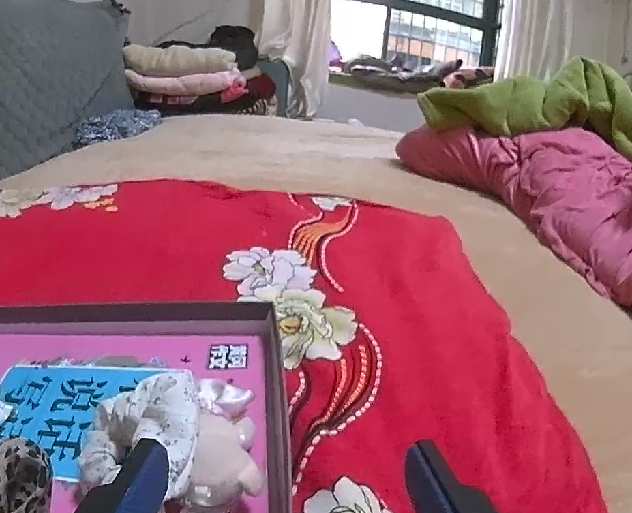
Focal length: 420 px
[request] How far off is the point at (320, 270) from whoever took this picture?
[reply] 18.8 inches
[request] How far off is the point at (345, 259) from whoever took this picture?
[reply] 19.9 inches
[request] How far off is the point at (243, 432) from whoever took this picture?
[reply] 9.1 inches
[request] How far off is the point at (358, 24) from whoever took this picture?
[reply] 126.9 inches
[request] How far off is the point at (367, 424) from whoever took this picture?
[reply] 10.9 inches
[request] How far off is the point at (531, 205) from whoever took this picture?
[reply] 31.7 inches
